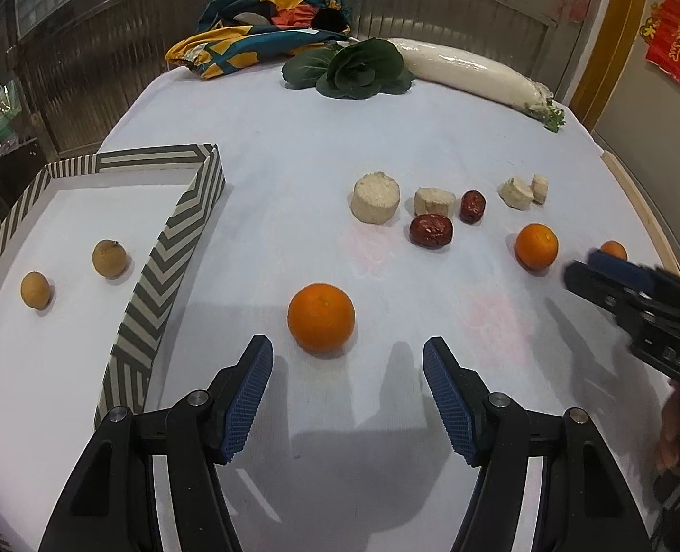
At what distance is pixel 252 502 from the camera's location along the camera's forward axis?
0.10 metres

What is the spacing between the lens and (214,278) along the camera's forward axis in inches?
6.23

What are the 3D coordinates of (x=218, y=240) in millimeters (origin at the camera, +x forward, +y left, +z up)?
(173, 77, 22)

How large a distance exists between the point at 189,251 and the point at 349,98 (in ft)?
0.84

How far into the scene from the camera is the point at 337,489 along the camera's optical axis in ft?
0.34

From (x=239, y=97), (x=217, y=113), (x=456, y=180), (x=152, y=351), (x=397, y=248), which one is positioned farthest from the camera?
(x=239, y=97)

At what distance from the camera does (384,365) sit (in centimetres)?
13.9

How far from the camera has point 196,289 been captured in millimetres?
153

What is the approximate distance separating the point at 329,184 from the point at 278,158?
53 mm

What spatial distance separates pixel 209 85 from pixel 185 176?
245 millimetres

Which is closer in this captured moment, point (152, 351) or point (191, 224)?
point (152, 351)

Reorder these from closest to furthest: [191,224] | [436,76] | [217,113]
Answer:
[191,224]
[217,113]
[436,76]

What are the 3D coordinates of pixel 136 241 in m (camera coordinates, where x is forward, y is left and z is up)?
(0.165, 0.141, 0.023)

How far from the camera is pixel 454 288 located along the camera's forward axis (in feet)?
0.55

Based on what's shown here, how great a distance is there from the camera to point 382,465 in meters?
0.11

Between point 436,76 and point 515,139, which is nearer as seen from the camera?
point 515,139

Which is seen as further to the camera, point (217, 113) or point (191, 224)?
point (217, 113)

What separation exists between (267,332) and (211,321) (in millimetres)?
32

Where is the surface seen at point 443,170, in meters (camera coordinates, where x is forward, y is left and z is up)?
(0.232, -0.090, 0.092)

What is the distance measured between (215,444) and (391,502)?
9.0cm

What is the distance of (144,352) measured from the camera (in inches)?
4.54

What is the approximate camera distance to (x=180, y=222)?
5.58 inches

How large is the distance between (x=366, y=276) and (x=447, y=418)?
3.84 inches
